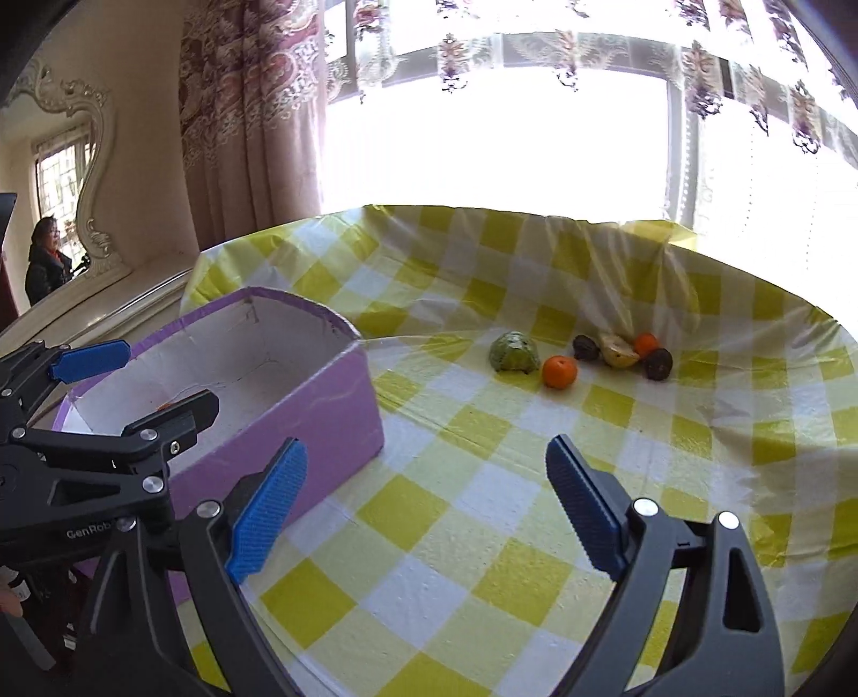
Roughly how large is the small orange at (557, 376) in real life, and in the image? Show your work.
True size: about 3.9 cm
Opposite edges: (555, 389), (563, 355)
Apparent size = sqrt((563 - 555)^2 + (389 - 355)^2) = 35 px
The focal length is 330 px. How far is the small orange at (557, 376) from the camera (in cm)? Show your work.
Distance from the camera = focal length * true size / apparent size = 330 * 3.9 / 35 = 36.8 cm
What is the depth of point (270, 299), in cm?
36.4
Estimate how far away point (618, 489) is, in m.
0.076
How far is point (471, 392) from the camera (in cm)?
37.0
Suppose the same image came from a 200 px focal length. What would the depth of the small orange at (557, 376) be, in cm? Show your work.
Distance from the camera = focal length * true size / apparent size = 200 * 3.9 / 35 = 22.3 cm
